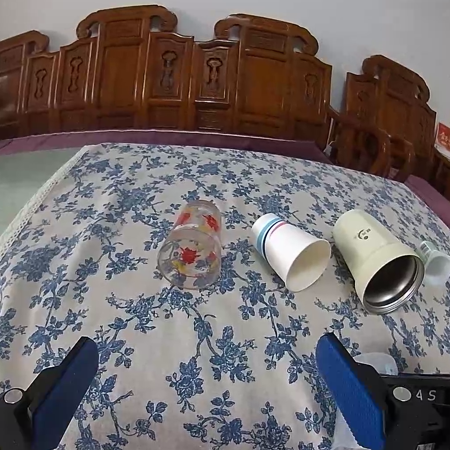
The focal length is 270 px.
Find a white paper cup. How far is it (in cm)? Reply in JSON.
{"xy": [290, 250], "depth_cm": 27.8}
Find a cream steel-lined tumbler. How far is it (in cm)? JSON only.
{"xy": [380, 261], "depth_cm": 25.0}
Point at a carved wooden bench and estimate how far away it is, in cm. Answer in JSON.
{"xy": [163, 79], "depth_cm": 107.9}
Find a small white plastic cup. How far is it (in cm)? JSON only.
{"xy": [437, 261], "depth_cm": 32.0}
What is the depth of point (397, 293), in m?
0.29
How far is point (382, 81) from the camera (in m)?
1.03
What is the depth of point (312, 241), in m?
0.27
